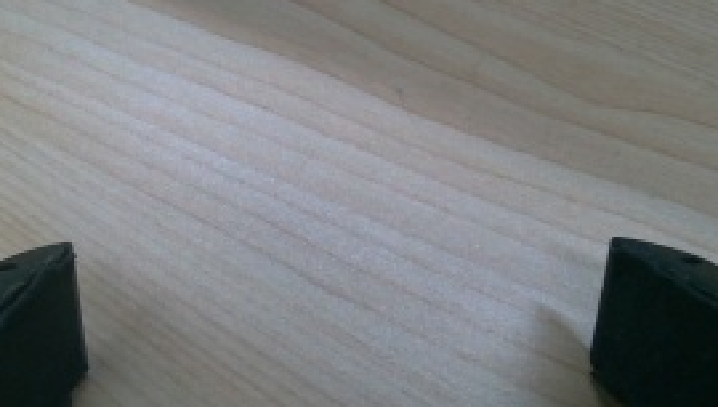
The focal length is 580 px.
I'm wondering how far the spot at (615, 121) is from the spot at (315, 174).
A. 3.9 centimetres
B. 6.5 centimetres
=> B
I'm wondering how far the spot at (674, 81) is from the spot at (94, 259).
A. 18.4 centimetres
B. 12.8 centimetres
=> B
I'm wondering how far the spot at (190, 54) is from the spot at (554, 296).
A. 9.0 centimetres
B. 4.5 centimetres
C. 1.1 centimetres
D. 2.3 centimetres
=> A
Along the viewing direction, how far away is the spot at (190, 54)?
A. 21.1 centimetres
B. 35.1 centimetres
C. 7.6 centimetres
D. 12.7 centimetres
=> D
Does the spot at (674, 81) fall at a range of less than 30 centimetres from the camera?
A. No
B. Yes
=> B
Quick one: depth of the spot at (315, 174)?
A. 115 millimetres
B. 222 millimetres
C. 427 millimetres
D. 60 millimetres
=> A
